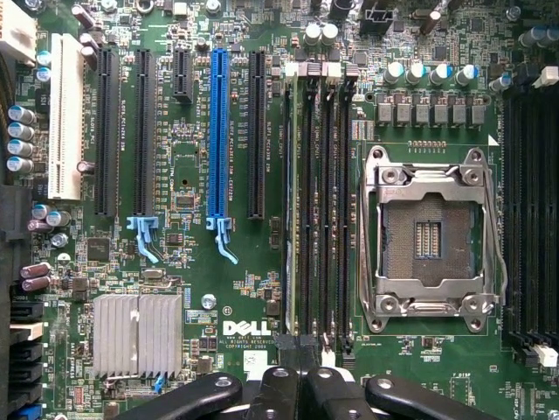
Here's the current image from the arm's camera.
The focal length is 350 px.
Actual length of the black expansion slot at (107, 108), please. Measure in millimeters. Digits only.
90

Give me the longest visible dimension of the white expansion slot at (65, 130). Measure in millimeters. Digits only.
86

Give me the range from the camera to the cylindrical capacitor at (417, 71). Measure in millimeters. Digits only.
187

